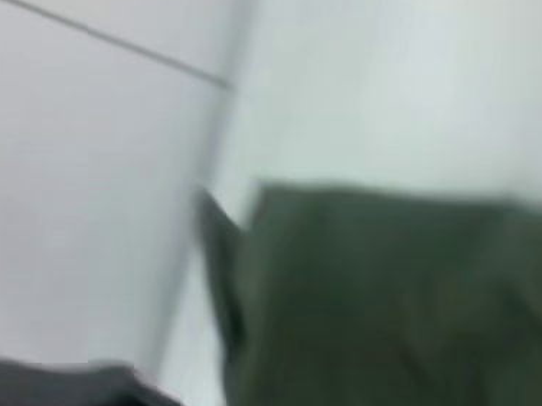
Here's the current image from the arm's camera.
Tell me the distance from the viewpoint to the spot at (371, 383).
0.337 m.
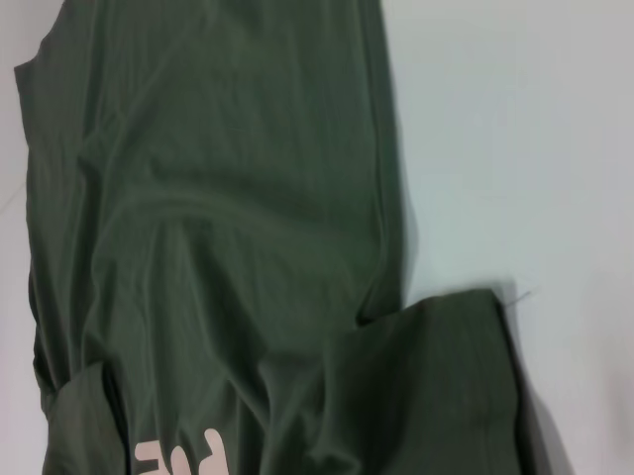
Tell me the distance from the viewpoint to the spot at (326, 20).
0.309 m.
